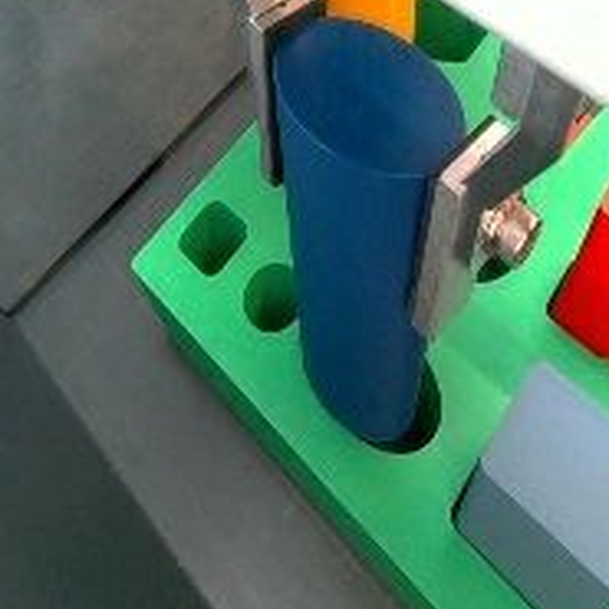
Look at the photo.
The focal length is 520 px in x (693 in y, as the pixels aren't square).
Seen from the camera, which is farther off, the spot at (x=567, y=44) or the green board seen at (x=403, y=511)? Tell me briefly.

That would be the green board seen at (x=403, y=511).

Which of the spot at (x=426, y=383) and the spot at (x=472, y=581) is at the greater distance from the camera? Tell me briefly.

My answer is the spot at (x=426, y=383).

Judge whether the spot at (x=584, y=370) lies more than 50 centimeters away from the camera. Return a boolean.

False

